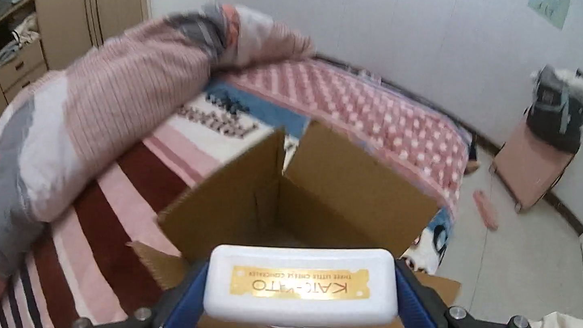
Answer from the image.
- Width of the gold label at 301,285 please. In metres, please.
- 0.012 m
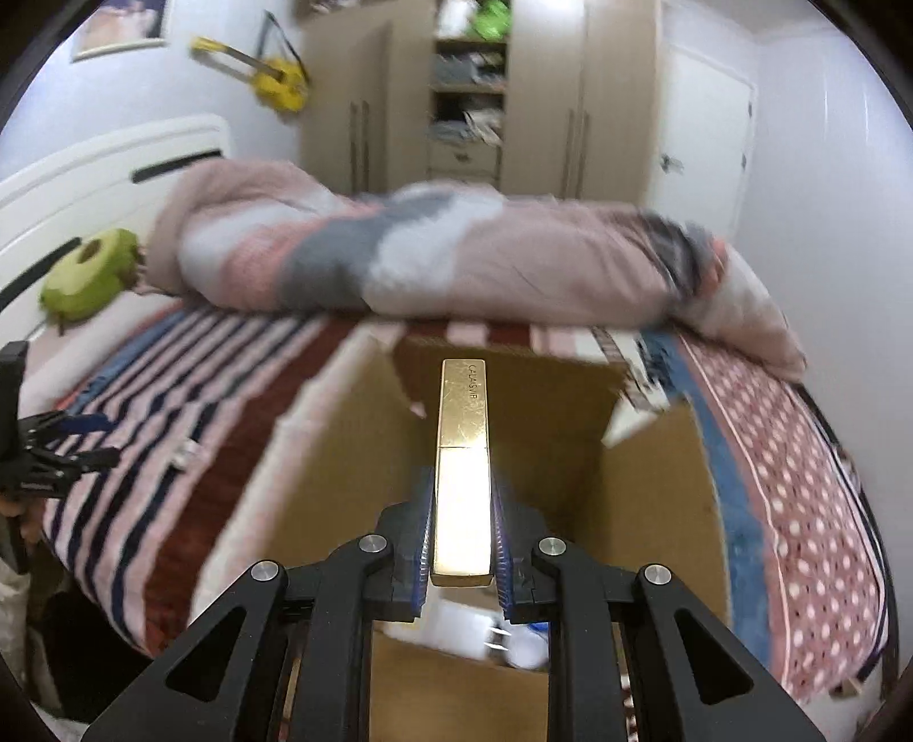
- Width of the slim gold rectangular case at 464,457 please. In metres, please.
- 0.018 m
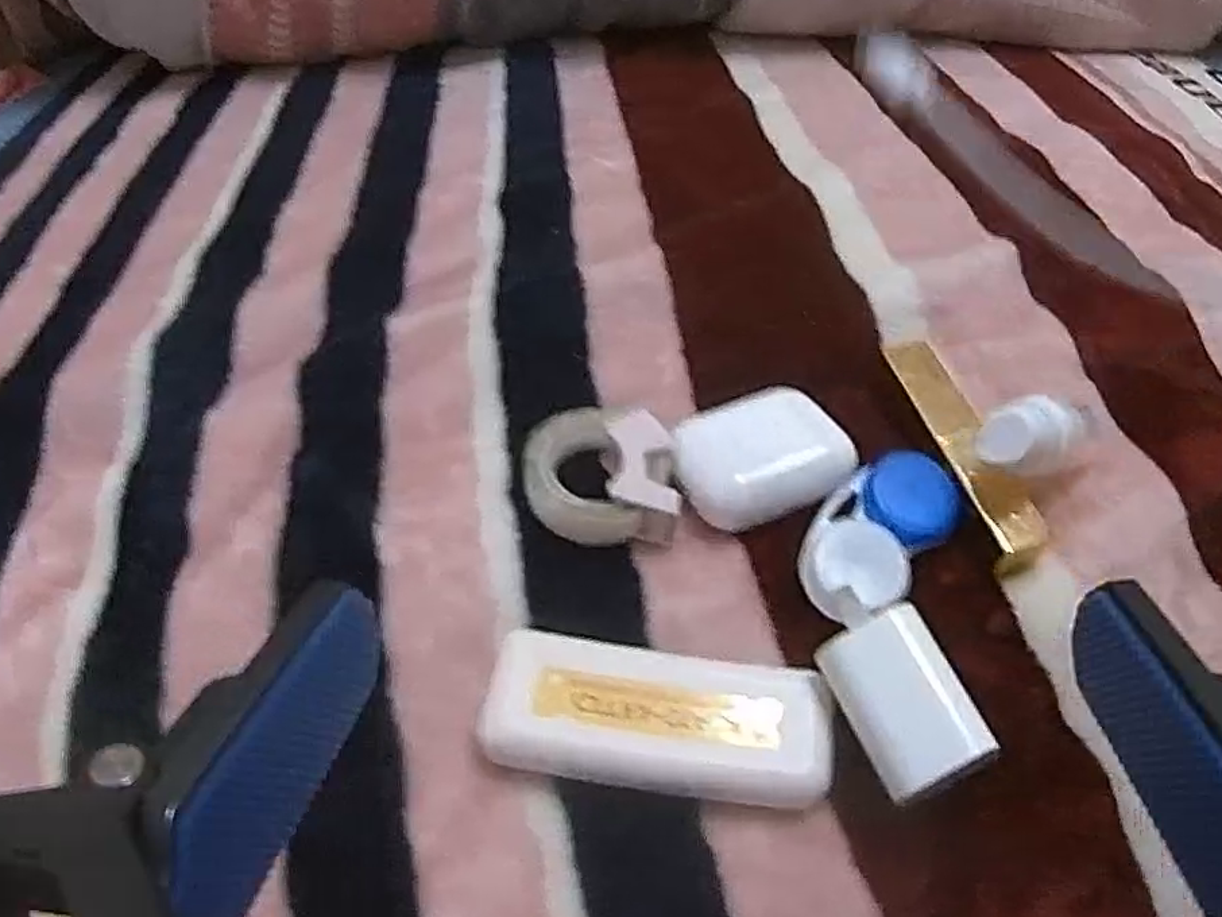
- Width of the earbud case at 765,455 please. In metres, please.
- 0.054 m
